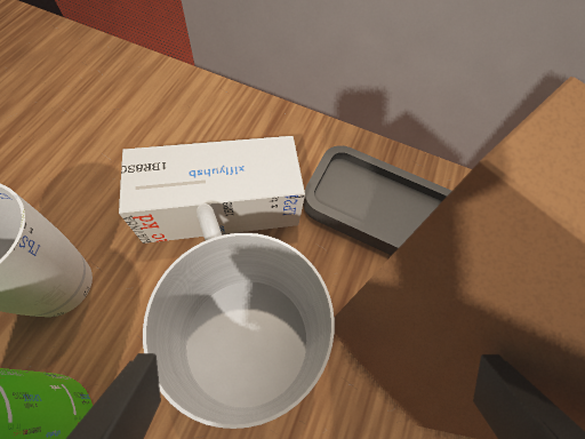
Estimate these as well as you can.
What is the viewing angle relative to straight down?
27°

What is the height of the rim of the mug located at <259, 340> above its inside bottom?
7 cm

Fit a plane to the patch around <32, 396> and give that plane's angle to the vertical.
0°

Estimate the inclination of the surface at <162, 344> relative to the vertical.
2°

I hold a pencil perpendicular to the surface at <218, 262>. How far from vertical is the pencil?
88°

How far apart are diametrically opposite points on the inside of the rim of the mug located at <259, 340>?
9 cm

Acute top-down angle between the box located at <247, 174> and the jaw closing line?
9°

